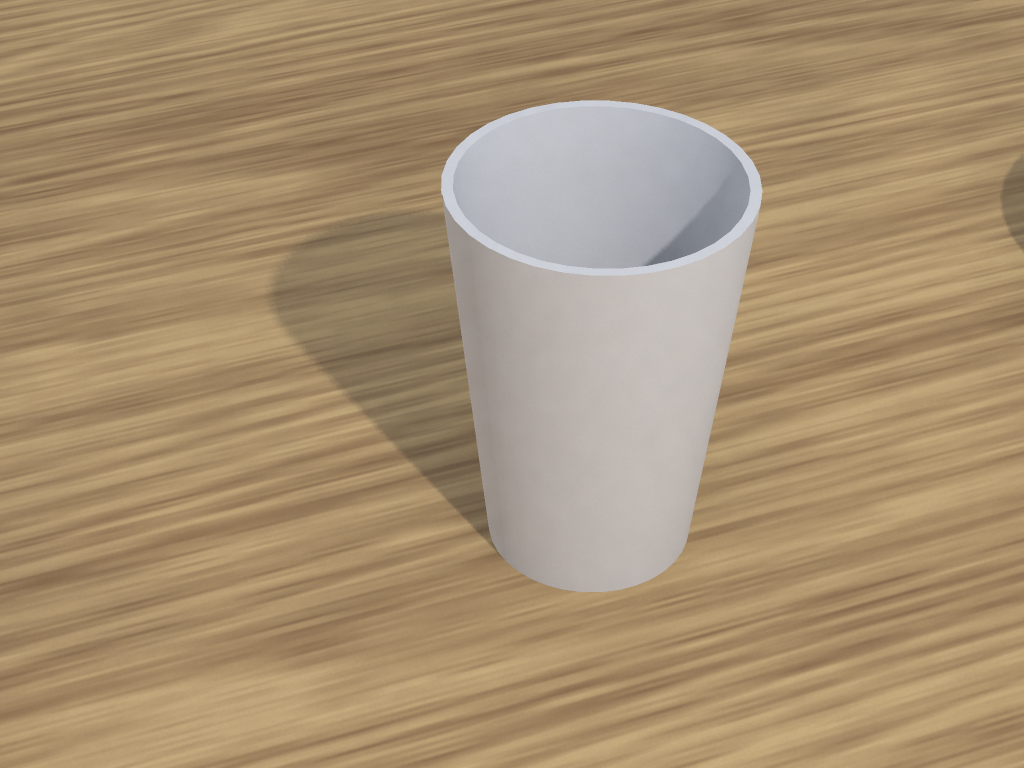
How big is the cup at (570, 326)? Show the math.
True span ≈ 13.1 cm
Endpoints: (517, 570), (620, 102)
Span in the image = sqrt((620 - 517)^2 + (570 - 102)^2) = 479 px
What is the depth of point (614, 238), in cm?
61.8
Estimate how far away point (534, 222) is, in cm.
61.1
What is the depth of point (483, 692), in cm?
58.6
